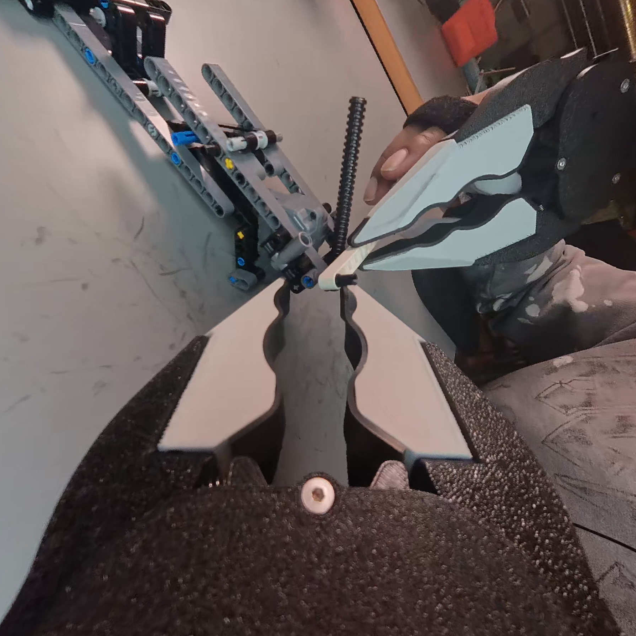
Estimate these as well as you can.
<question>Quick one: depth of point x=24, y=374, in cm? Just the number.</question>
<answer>9.6</answer>
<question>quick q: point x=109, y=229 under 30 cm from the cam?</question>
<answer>Yes.</answer>
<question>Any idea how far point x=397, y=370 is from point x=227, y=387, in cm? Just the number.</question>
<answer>4.8</answer>
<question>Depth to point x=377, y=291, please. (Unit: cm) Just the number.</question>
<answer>28.5</answer>
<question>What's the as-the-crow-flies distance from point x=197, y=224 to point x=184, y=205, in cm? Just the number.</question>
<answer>1.2</answer>
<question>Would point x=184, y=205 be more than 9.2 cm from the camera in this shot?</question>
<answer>Yes.</answer>
